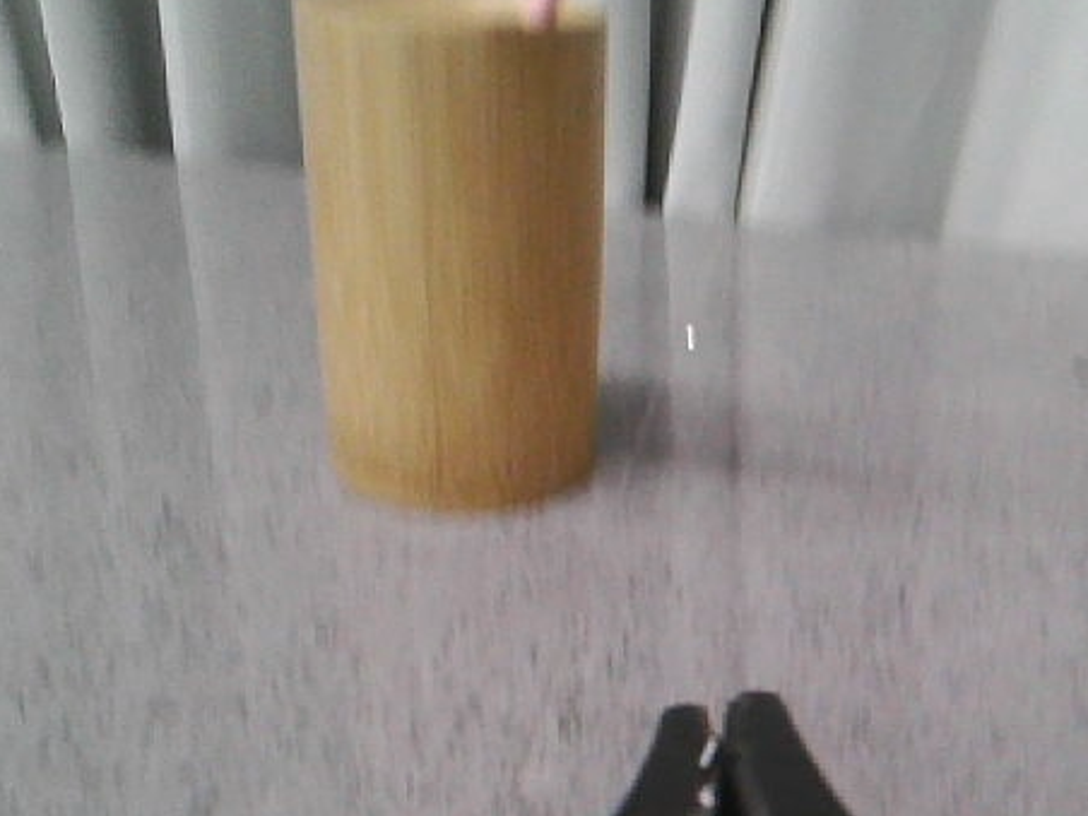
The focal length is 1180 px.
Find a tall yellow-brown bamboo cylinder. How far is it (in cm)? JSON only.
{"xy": [451, 119], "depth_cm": 28.4}
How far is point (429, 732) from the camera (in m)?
0.25
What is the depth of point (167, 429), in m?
0.37
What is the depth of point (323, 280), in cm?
32.0
